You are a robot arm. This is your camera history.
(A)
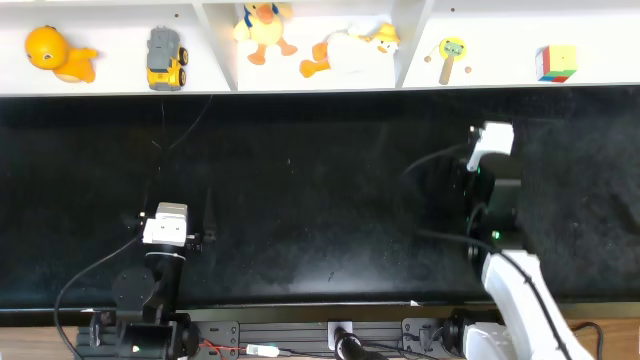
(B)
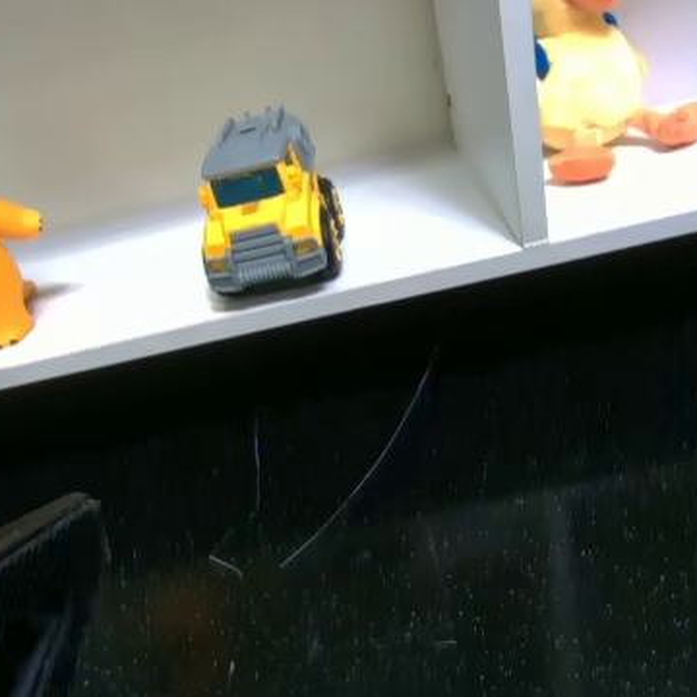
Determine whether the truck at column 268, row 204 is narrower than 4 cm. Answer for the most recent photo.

No

